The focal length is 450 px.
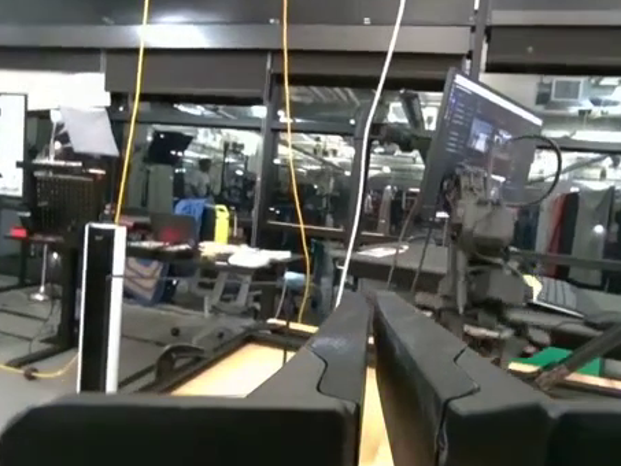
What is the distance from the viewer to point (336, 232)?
135.24 inches

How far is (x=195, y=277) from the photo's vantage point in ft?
11.15

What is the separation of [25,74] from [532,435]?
473.7 centimetres

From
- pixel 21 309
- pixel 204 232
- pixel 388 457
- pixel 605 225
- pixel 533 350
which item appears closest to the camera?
pixel 388 457

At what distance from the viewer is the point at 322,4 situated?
3.19m

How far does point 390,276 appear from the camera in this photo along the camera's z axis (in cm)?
114.9

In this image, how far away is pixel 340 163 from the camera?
3.48 m

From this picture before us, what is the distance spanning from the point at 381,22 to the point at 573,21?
1240mm

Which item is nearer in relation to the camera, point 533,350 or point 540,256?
point 533,350

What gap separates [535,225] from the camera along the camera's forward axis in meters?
3.16

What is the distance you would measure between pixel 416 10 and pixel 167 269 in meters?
2.65

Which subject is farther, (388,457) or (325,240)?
(325,240)

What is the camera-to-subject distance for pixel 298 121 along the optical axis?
3509 millimetres

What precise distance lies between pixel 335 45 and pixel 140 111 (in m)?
1.77

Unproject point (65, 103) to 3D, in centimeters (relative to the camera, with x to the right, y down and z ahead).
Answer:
(-204.7, -108.2, 377.6)

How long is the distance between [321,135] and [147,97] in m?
1.52

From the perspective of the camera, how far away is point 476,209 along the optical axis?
1.813 ft

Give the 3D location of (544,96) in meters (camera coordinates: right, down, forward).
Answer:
(1.646, -0.957, 3.031)

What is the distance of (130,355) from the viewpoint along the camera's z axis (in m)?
2.78

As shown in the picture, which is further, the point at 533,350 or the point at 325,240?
the point at 325,240

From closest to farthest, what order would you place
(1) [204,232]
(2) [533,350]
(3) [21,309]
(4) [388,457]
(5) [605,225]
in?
(4) [388,457]
(2) [533,350]
(1) [204,232]
(5) [605,225]
(3) [21,309]

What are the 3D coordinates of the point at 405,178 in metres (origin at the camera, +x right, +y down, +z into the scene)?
(0.693, -0.394, 3.218)

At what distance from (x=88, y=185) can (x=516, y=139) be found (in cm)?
200.2
